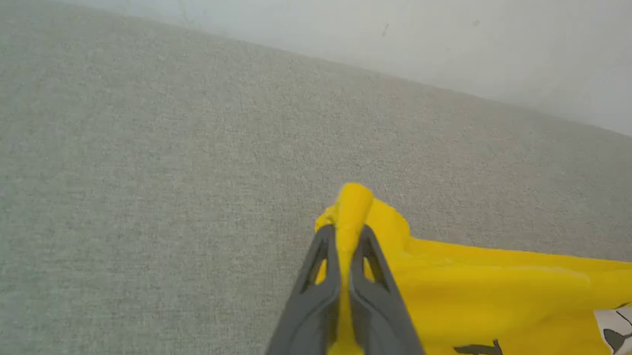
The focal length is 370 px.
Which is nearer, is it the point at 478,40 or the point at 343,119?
the point at 343,119

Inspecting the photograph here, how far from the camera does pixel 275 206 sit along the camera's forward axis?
0.24 meters

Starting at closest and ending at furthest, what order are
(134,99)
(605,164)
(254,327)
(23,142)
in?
(254,327) < (23,142) < (134,99) < (605,164)

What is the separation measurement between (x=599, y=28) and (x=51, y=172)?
69.6 cm

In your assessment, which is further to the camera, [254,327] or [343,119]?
[343,119]

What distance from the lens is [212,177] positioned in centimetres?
24.0

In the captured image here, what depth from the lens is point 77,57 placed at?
0.29 meters

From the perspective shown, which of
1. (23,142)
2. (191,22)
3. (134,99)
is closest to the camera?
(23,142)

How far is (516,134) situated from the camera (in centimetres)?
37.6

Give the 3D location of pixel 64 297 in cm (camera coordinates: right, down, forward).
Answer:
(-11.2, 5.4, 17.7)

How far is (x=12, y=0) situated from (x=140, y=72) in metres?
0.14

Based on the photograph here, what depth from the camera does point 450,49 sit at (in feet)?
1.78

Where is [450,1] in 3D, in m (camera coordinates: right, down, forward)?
(0.178, -0.235, 0.484)

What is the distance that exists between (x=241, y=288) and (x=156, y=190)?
77 mm

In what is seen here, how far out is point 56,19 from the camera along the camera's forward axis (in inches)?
12.67

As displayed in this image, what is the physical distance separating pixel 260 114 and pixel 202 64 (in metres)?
0.08

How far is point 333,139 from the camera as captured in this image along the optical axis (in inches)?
11.63

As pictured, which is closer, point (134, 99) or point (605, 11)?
point (134, 99)

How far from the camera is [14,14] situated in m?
0.31

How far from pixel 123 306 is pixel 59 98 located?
154 millimetres

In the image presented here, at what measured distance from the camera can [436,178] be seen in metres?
0.29

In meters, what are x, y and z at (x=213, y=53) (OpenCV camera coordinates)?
(-0.089, -0.109, 0.341)

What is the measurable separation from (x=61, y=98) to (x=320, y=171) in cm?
17.3
